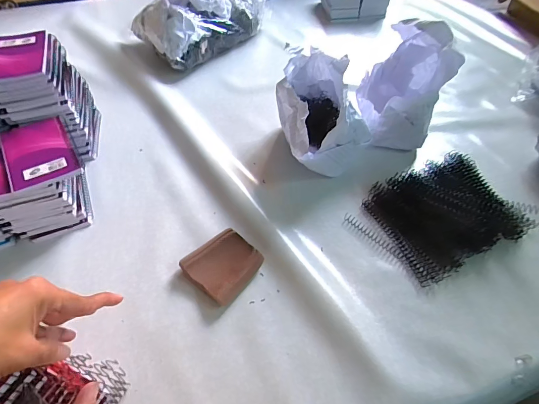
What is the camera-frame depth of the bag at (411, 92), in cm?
59.3
